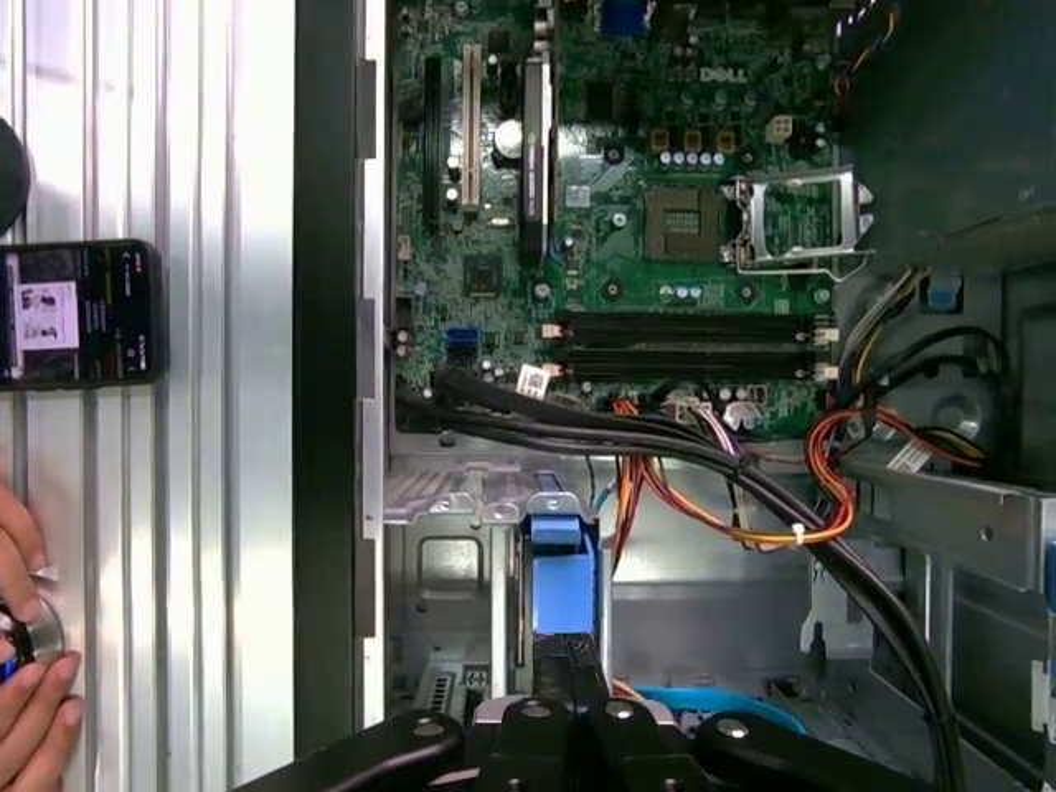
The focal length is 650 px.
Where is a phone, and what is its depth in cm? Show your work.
Pixel: (81, 315)
Opposite edges: (84, 241), (84, 388)
Span in the image = 388 - 241 = 147 px
Actual span ~ 8.0 cm
Distance from the camera = focal length * actual span / span in the image = 650 * 8.0 / 147 = 35.4 cm
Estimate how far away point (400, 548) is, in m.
0.371
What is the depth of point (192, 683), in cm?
37.1
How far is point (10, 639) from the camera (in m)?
0.346
